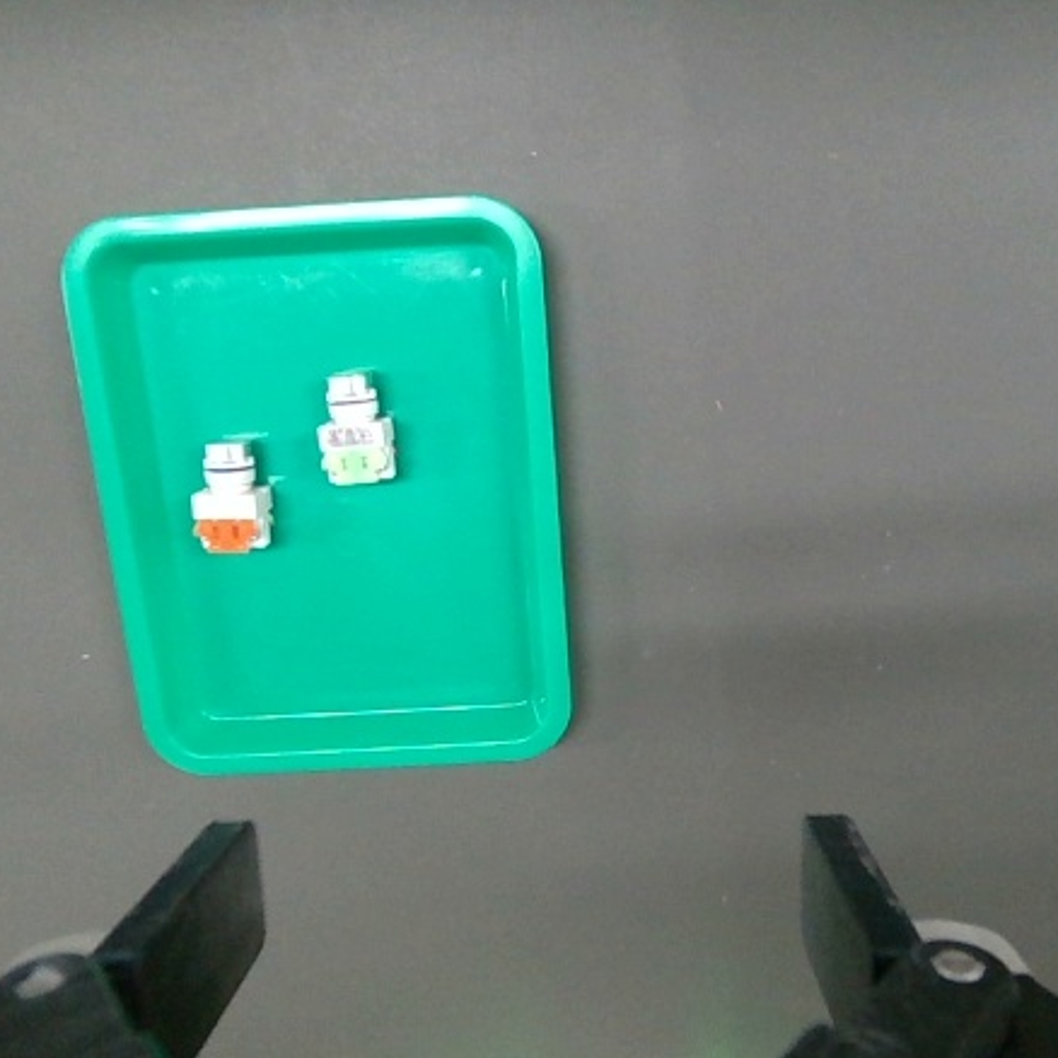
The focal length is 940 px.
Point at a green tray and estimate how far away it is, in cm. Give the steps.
Location: (390, 636)
Edge pixels: (298, 208), (335, 767)
Size in pixels = √((335 - 298)² + (767 - 208)²) = 560 px
Real size ≈ 33.2 cm
Depth = focal length · real size / size in pixels = 940 · 33.2 / 560 = 55.7 cm
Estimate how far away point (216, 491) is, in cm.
53.9
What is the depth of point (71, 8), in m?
0.50
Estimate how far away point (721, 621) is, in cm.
58.6
